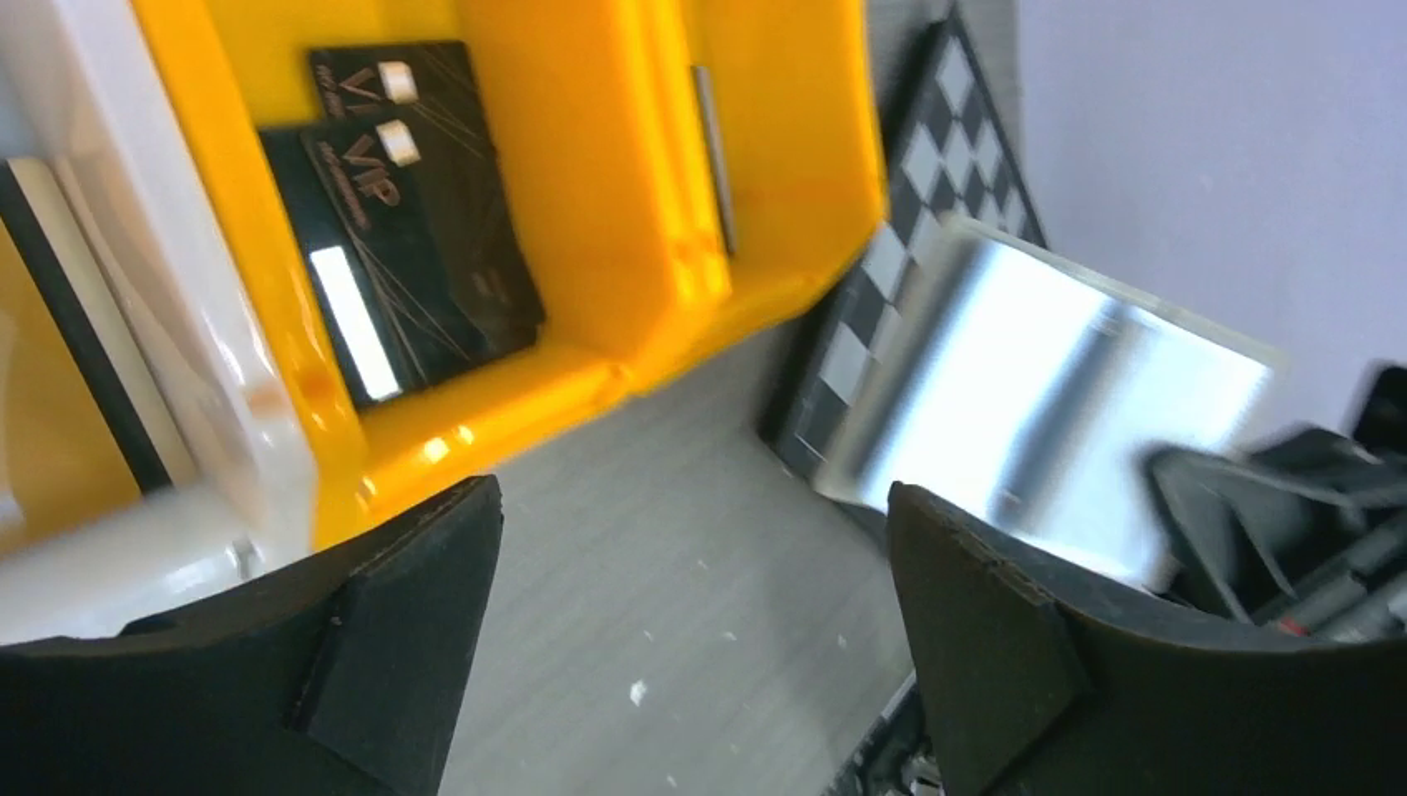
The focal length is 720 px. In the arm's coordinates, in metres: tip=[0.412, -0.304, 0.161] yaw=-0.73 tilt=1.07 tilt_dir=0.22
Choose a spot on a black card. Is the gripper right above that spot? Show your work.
Black card: pixel (412, 78)
Spot straight below the gripper: (468, 444)
Gap right in the image ≈ 0.001 m
Gap up in the image ≈ 0.113 m
Image right, in the arm's axes = (cos(yaw), sin(yaw)) = (cos(-0.73), sin(-0.73)) = (0.745, -0.667)
Image up, in the arm's axes = (-sin(yaw), cos(yaw)) = (0.667, 0.745)
Move = gap right · image right + gap up · image up = 0.001 · (0.745, -0.667) + 0.113 · (0.667, 0.745) = (0.076, 0.084) m
New position = tip + move = (0.412, -0.304) + (0.076, 0.084) = (0.488, -0.220) m
Length of the move = √(0.076² + 0.084²) = 0.113 m
Lined up (within 0.02 m)? 0.113 ≥ 0.02, so no
